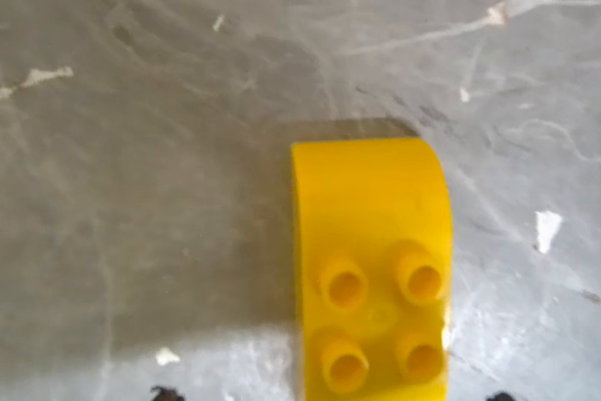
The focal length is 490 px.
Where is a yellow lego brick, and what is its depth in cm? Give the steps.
Position in the image: (373, 230)
Edge pixels: (296, 287), (449, 281)
Size in pixels = √((449 − 296)² + (287 − 281)²) = 153 px
Physical size ≈ 3.2 cm
Depth = focal length × physical size ÷ size in pixels = 490 × 3.2 ÷ 153 = 10.2 cm
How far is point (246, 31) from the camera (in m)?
0.108
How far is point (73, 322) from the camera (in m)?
0.111
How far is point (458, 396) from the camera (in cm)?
13.2
